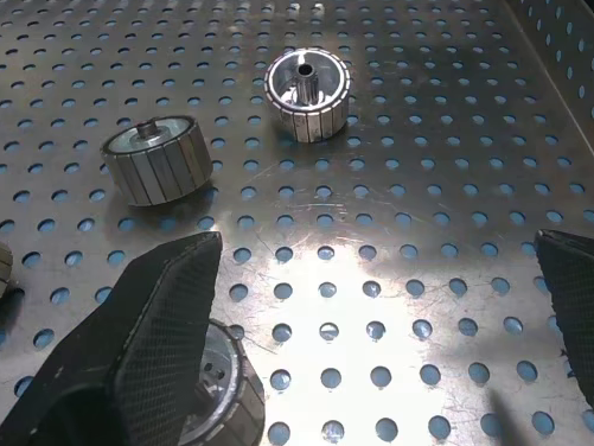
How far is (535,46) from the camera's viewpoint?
0.253 metres

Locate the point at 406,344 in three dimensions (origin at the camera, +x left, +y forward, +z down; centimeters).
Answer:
(-3.6, 15.2, 4.0)

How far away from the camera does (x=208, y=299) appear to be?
0.097 m

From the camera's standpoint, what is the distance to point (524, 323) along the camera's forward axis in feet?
0.506

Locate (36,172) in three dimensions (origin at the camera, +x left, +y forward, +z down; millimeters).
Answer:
(116, 211, -23)

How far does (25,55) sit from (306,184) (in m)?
0.188

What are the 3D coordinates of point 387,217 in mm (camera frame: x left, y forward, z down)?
(-36, 186, -2)

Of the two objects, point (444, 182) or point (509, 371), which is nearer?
point (509, 371)

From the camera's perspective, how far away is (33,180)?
0.205m

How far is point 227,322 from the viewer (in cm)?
16.0

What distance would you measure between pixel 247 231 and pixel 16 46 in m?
0.197

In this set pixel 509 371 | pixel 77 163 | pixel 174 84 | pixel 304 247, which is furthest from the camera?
pixel 174 84

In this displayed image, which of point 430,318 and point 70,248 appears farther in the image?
point 70,248

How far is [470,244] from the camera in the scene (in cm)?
17.6

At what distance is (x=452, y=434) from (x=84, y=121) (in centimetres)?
20.7

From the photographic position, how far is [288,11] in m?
0.290

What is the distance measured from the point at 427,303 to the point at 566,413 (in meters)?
0.053

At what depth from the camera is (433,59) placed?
0.834ft

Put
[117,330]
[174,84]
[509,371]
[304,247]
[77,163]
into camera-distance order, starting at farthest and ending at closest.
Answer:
1. [174,84]
2. [77,163]
3. [304,247]
4. [509,371]
5. [117,330]

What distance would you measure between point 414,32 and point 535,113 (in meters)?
0.092

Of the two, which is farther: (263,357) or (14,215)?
(14,215)

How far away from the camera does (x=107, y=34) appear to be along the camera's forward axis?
27.8cm

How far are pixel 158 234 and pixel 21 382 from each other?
6.5 cm
